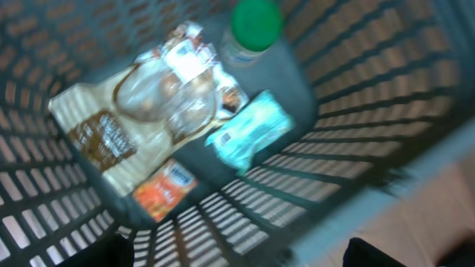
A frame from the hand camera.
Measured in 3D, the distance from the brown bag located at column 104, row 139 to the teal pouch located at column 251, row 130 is 20.2 centimetres.
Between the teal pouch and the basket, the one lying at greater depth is the teal pouch.
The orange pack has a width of 5.1 centimetres.
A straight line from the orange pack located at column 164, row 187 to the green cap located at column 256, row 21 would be 24.7 centimetres long.
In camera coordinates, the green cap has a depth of 34.8 centimetres.
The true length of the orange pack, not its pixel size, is 7.1 centimetres.
